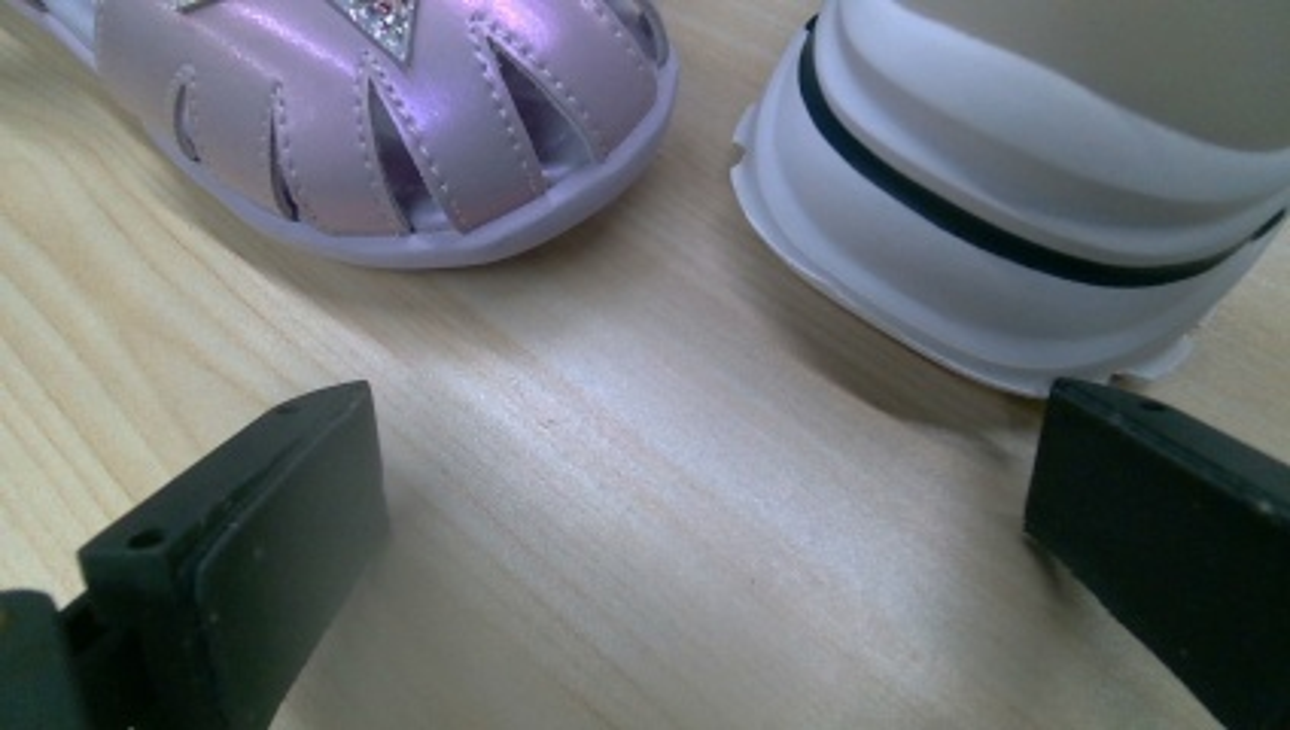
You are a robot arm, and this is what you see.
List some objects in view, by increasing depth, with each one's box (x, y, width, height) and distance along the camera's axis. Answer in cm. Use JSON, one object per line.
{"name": "white plastic container", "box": [733, 0, 557, 395], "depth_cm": 7.7}
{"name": "purple children's sandal", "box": [6, 0, 672, 268], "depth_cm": 9.1}

